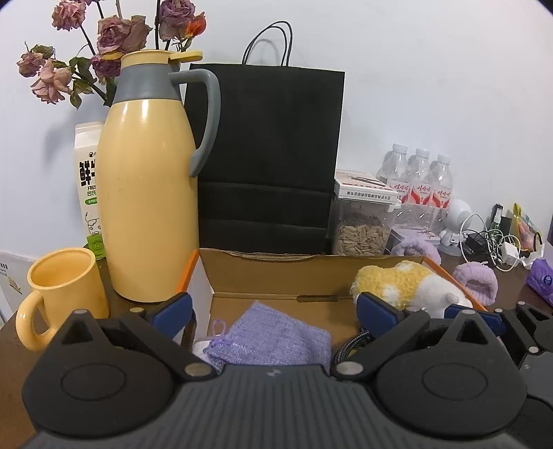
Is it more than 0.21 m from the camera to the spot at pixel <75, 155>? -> yes
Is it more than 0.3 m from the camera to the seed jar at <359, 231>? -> yes
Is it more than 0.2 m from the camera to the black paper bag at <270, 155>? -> yes
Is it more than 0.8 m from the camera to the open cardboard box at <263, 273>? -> no
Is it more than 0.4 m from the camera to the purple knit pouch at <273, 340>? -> no
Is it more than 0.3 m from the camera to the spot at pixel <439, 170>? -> yes
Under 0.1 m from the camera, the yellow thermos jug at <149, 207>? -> no
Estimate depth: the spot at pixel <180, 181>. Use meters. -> The camera is 0.280 m from the spot at pixel <180, 181>.
